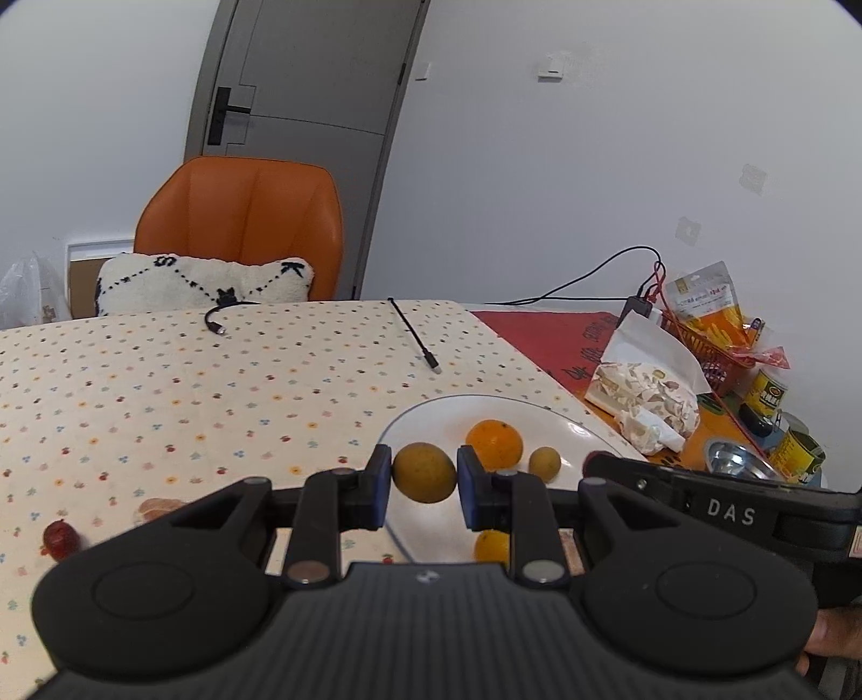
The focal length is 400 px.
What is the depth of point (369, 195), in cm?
169.2
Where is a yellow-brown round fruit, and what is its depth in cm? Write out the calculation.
Position in the image: (423, 470)
Opposite edges: (424, 442), (424, 503)
Apparent size = 503 - 442 = 61 px
Real size ≈ 2.2 cm
Distance = focal length · real size / apparent size = 400 · 2.2 / 61 = 14.4 cm
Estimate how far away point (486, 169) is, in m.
1.177
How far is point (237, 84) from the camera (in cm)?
111.9
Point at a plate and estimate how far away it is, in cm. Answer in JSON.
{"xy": [429, 533], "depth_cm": 23.0}
